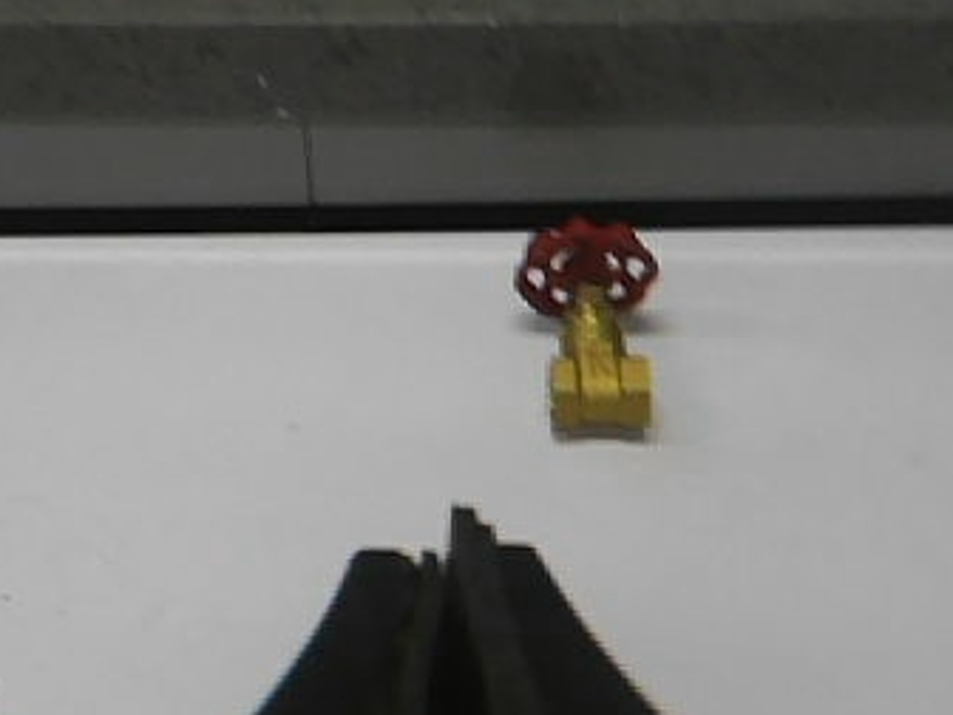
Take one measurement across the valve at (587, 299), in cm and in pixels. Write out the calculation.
Physical span: about 7.6 cm
Endpoints: (587, 219), (587, 429)
Span in pixels = 429 - 219 = 210 px
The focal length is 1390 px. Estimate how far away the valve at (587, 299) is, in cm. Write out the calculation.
Distance = focal length * physical span / span in pixels = 1390 * 7.6 / 210 = 50.3 cm
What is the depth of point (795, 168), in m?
0.567
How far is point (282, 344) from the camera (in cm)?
52.3
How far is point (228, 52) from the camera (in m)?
0.522
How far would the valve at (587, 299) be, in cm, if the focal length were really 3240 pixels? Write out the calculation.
Distance = focal length * physical span / span in pixels = 3240 * 7.6 / 210 = 117.3 cm
